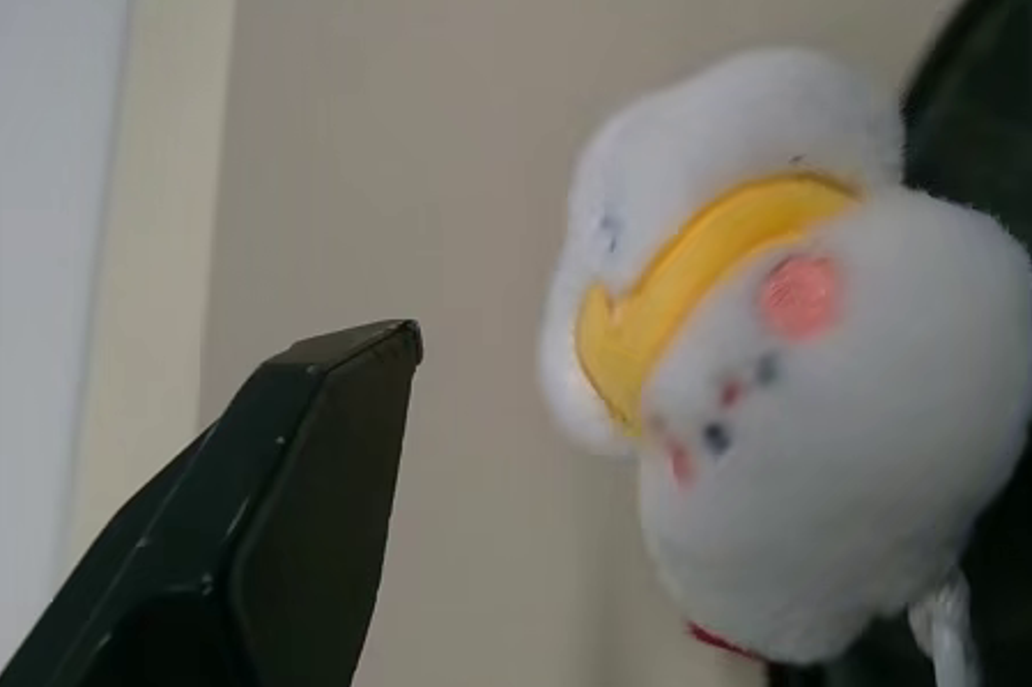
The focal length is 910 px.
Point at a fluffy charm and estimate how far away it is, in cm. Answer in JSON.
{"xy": [791, 412], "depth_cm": 8.4}
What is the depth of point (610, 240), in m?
0.103
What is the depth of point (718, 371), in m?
0.087
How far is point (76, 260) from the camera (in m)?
0.502
